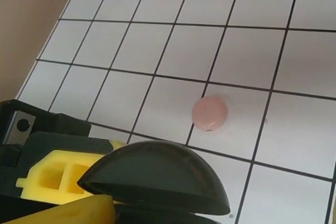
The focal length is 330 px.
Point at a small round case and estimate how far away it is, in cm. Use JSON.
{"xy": [209, 112], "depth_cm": 45.4}
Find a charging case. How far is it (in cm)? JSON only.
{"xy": [160, 206], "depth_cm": 9.7}
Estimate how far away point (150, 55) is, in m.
0.561
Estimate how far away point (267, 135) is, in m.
0.425
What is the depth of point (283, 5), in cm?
50.3
